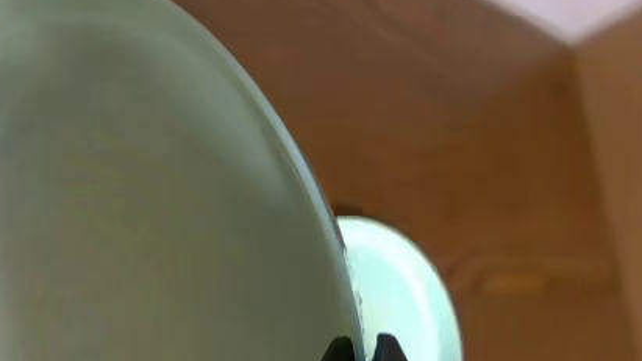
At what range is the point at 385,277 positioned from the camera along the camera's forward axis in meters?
0.375

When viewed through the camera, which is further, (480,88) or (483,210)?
(480,88)

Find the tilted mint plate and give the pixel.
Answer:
(97, 228)

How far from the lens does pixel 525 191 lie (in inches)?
20.93

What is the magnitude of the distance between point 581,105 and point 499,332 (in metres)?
0.383

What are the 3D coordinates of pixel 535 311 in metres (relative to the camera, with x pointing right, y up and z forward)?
(0.210, -0.129, 0.478)

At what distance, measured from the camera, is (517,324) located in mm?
459

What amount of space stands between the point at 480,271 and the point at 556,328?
4.74 inches

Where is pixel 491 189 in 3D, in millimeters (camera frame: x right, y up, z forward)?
(172, -10, 499)

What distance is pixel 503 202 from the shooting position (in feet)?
1.654

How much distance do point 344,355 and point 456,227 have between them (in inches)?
15.31

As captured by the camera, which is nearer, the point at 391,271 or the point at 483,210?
the point at 391,271

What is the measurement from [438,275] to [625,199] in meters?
0.329

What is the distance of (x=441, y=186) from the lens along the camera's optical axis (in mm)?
458

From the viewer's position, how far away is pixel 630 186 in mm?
591

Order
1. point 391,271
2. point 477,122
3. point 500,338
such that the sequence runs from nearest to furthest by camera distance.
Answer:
point 391,271
point 500,338
point 477,122

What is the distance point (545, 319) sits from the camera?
485mm

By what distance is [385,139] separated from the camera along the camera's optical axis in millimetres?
436
